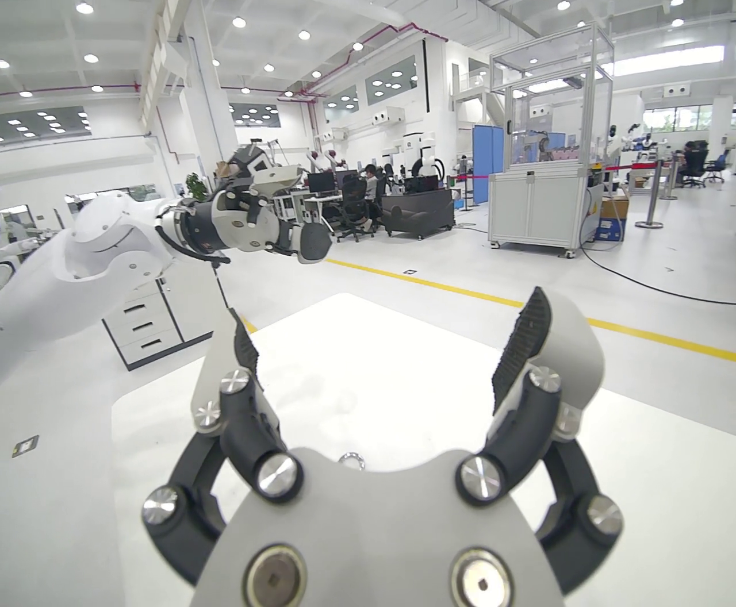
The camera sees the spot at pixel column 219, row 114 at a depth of four hundred twenty-eight centimetres.
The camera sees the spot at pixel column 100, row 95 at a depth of five hundred five centimetres.
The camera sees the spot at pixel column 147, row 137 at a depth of five hundred sixty centimetres.
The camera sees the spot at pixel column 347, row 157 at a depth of seven hundred one centimetres.
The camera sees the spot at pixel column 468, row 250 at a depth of three hundred forty-nine centimetres.
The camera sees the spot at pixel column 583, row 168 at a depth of two hundred forty-four centimetres.
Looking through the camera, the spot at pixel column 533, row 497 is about twenty-nine centimetres away.
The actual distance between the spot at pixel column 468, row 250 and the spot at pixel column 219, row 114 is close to four hundred forty-nine centimetres.
